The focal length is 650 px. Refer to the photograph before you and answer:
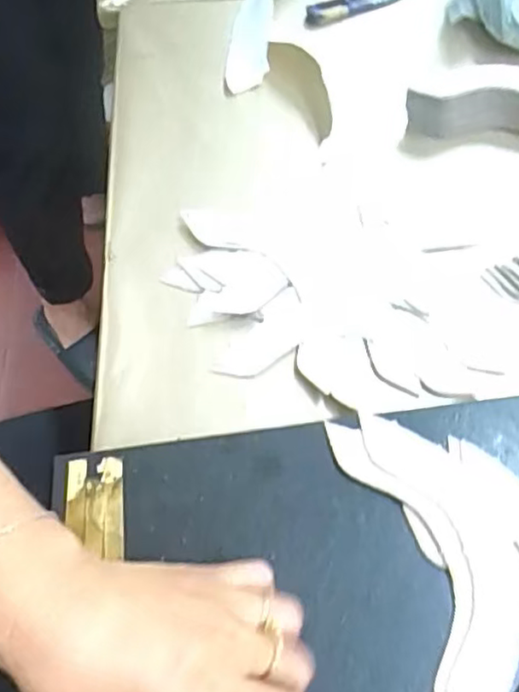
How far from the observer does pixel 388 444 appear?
1.191 ft

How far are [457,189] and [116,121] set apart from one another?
27.3 centimetres

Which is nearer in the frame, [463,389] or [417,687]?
[417,687]

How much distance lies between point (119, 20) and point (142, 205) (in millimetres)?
194

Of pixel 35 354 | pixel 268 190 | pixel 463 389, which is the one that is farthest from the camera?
pixel 35 354

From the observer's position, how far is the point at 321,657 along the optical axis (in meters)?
0.330

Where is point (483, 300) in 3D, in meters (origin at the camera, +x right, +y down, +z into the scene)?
(0.151, -0.031, 0.428)

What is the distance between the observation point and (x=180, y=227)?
0.460 metres

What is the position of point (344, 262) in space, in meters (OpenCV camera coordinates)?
(0.057, -0.056, 0.432)

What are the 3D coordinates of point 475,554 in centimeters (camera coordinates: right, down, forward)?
(11.0, 10.6, 33.5)

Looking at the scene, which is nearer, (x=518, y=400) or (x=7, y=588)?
(x=7, y=588)

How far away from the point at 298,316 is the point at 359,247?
0.068m

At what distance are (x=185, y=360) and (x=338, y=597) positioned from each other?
17.0 cm

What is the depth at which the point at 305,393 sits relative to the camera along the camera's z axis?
404mm

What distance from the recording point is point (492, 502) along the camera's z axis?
0.339 m

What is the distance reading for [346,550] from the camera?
0.347m

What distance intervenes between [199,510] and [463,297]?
0.712 feet

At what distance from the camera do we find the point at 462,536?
33.9 cm

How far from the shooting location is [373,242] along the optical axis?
1.450ft

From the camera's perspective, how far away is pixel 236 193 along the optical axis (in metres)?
0.473

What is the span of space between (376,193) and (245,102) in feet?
0.447

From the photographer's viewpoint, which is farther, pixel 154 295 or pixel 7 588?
pixel 154 295

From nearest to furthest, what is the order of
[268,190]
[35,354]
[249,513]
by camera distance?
[249,513] → [268,190] → [35,354]
